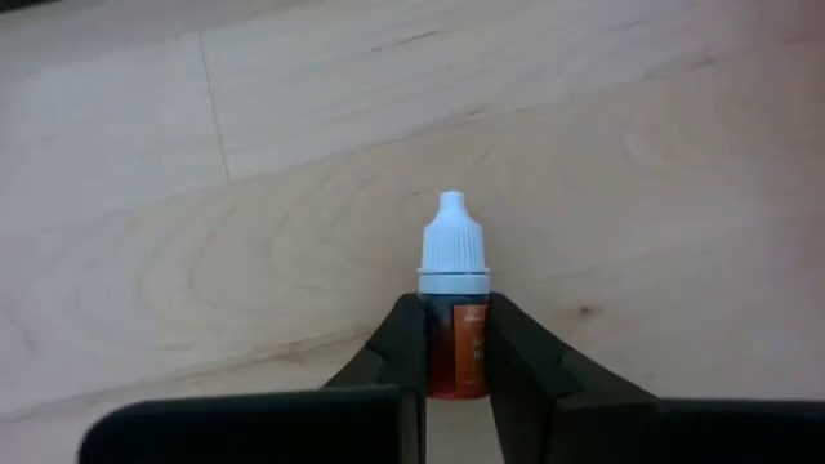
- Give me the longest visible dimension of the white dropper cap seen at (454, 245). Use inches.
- It comes to about 0.9 inches.
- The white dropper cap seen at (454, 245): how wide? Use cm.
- I'd estimate 1.3 centimeters.
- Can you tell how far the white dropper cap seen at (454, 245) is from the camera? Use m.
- It's 0.092 meters away.
